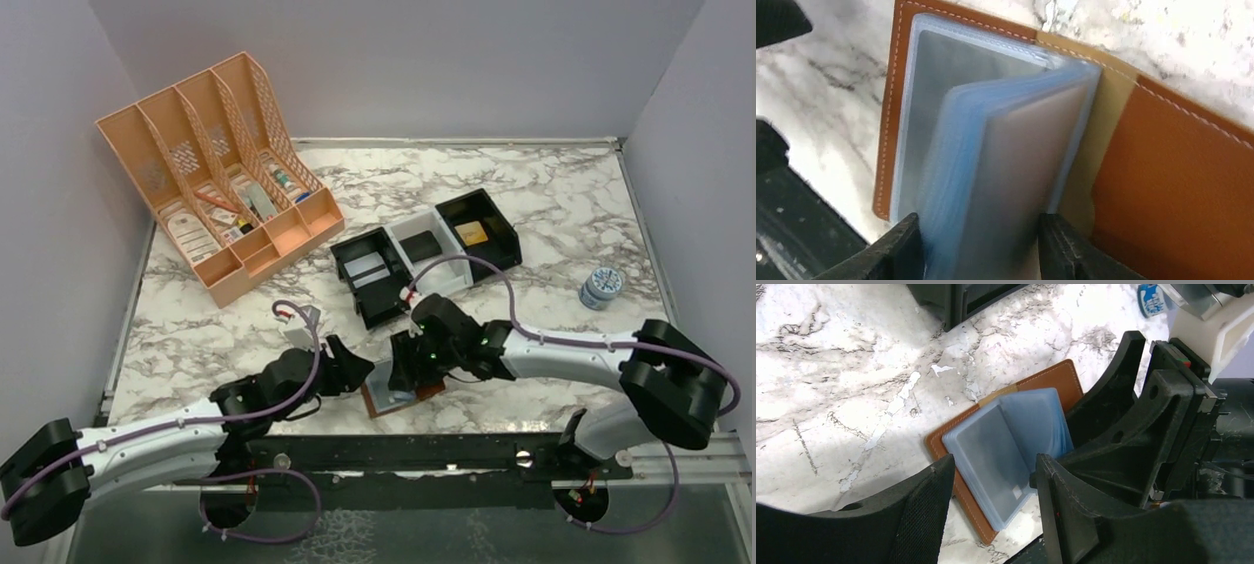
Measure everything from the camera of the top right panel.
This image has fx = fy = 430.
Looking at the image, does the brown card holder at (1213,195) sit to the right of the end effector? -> Yes.
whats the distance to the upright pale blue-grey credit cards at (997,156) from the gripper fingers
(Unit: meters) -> 0.042 meters.
